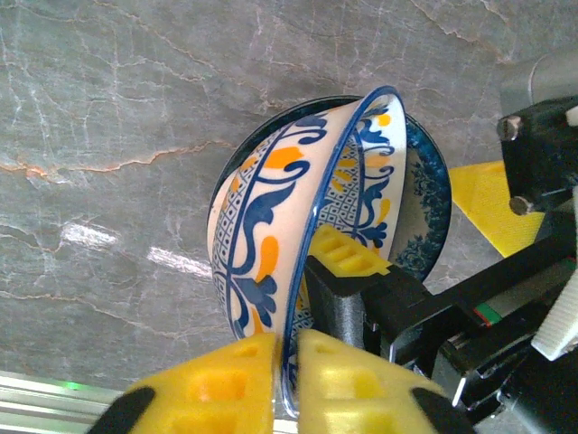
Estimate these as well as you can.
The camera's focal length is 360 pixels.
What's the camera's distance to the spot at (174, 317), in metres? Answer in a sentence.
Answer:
The distance from the camera to the spot at (174, 317) is 0.220 m.
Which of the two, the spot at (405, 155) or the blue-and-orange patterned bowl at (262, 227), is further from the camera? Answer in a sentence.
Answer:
Of the spot at (405, 155) and the blue-and-orange patterned bowl at (262, 227), the more distant from the viewpoint is the spot at (405, 155).
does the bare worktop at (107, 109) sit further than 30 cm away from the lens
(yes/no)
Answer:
No
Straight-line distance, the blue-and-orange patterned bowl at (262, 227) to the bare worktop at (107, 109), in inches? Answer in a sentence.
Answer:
From the blue-and-orange patterned bowl at (262, 227) to the bare worktop at (107, 109) it is 4.9 in.
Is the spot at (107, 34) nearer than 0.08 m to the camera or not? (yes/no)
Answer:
No
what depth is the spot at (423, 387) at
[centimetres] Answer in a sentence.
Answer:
From where the picture was taken, the spot at (423, 387) is about 6.3 cm away.
